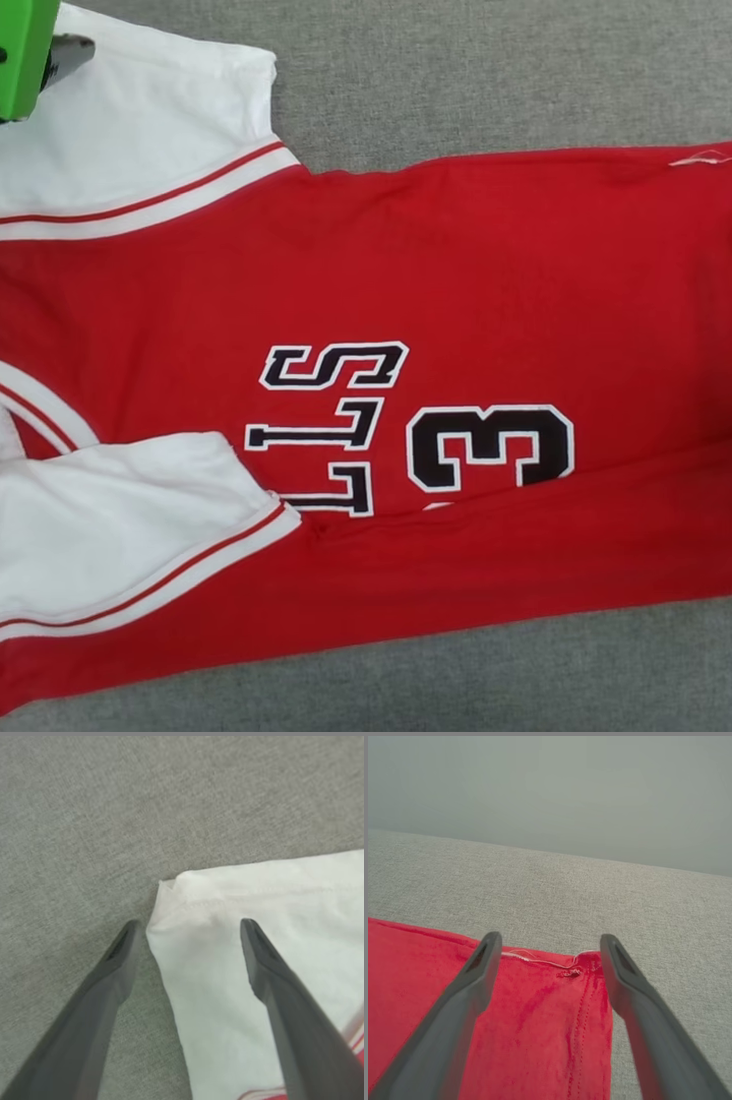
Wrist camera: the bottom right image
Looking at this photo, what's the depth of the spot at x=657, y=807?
Approximately 417 mm.
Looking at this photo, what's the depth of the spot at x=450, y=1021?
Approximately 66 mm.
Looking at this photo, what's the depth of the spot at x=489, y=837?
Approximately 495 mm.
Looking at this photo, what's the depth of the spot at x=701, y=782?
Approximately 382 mm.
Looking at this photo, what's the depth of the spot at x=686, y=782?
Approximately 385 mm.
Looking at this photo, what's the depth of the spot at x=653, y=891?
Approximately 270 mm.
